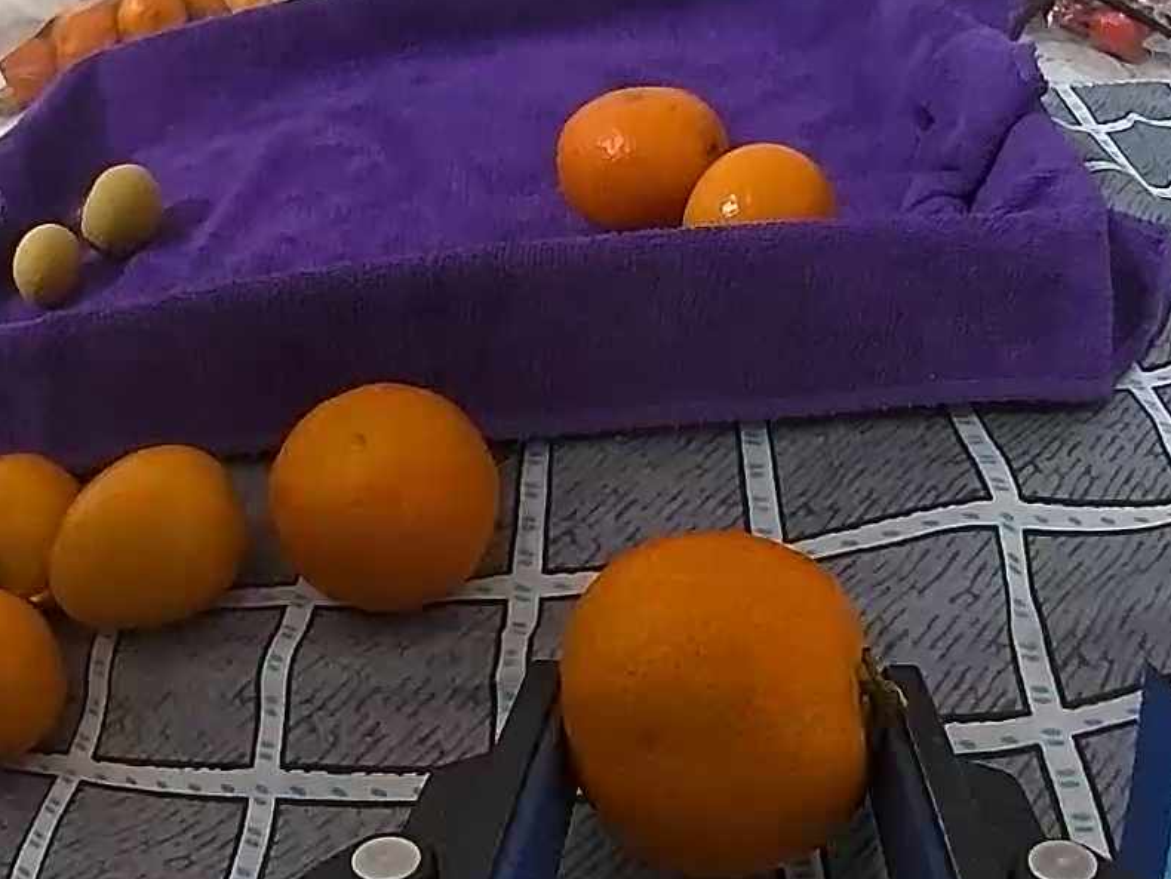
How distant is the purple towel near 349,153 from the orange near 710,667?
23.5 centimetres
Edge to edge, how wide is the orange near 710,667?
3.4 centimetres
Estimate how far from the lens the purple towel near 349,153 is.
26.0 centimetres
i need the depth for the orange near 710,667
9.5 centimetres
